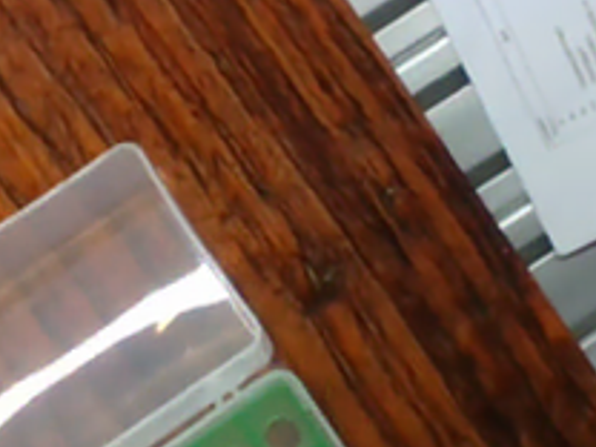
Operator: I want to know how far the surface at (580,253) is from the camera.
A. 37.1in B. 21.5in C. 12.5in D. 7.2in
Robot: B
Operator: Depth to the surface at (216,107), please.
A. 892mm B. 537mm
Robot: B
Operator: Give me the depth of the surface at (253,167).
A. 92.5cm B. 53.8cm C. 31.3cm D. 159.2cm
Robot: B
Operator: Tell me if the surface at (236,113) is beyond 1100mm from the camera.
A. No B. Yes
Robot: A
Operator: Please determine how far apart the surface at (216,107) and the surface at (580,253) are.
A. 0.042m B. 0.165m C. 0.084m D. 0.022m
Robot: B
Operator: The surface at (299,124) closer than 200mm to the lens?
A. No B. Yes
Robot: A
